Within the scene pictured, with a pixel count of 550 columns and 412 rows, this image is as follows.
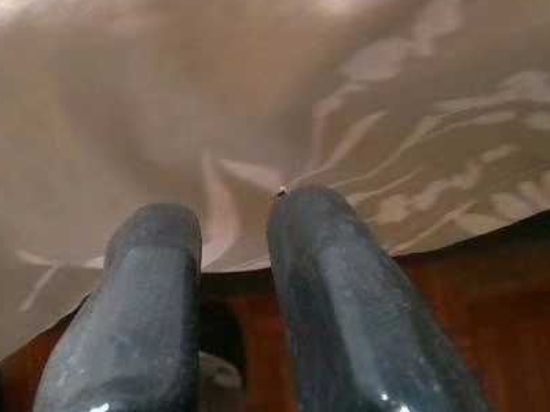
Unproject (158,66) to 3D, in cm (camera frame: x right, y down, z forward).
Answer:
(-2.9, -3.4, 13.2)

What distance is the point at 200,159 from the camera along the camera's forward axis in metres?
0.17

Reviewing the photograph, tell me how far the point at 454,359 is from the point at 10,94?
11.4 centimetres

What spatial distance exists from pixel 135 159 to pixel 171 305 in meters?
0.10

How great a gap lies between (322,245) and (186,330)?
0.075ft

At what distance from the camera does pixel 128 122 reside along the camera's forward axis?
0.15 m

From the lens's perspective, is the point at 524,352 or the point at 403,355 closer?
the point at 403,355

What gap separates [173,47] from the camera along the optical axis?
0.13 meters

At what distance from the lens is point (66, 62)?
0.410 ft

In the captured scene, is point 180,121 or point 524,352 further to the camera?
point 524,352

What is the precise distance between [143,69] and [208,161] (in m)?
0.04

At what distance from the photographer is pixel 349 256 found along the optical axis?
0.235 feet

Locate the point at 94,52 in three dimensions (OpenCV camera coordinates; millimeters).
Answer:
(-42, -36, 125)

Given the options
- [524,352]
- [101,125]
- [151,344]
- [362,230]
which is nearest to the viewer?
[151,344]

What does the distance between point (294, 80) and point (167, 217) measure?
6.7 cm

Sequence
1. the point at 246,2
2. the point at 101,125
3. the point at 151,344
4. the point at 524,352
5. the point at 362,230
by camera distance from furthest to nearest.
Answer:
the point at 524,352 > the point at 101,125 > the point at 246,2 > the point at 362,230 > the point at 151,344

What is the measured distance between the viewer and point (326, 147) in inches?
7.14

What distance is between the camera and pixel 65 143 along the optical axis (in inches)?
5.79

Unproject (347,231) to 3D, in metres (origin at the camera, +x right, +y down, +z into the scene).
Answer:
(0.010, 0.004, 0.078)

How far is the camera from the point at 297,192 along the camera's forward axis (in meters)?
0.10

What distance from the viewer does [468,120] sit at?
7.99 inches

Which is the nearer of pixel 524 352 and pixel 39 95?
pixel 39 95

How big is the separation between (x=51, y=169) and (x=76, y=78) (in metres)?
0.04
